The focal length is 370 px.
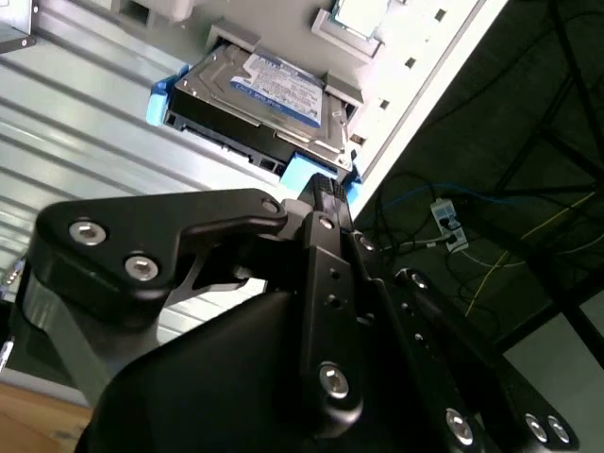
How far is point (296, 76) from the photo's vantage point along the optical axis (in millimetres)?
284

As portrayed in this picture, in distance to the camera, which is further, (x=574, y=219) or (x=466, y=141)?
(x=574, y=219)

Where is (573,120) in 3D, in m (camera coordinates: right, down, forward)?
(0.833, -0.319, 1.128)

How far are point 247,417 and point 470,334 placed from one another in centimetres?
7.1

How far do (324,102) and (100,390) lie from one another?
24.1 centimetres

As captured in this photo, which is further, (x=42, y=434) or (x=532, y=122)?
(x=532, y=122)

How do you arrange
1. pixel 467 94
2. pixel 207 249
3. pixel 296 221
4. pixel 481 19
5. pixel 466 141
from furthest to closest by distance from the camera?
pixel 466 141
pixel 467 94
pixel 481 19
pixel 296 221
pixel 207 249

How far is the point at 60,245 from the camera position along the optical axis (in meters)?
0.067

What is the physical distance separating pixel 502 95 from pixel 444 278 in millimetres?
727

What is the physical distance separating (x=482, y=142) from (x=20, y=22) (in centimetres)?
120.7

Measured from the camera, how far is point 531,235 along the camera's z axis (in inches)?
53.54

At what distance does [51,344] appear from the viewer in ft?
0.258

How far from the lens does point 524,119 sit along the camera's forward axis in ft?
3.736

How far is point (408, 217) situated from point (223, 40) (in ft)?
3.898

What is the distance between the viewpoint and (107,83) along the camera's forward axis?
0.336 metres

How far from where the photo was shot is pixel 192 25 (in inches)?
11.82

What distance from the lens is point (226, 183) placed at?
1.272 feet

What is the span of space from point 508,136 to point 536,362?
0.986 m

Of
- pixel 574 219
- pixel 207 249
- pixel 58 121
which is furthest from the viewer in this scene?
pixel 574 219

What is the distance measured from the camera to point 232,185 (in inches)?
15.31

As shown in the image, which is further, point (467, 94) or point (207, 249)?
point (467, 94)

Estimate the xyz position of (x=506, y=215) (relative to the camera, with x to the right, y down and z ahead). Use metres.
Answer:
(0.731, -0.032, 1.321)

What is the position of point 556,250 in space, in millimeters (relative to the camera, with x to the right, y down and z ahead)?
(961, 97, 1391)
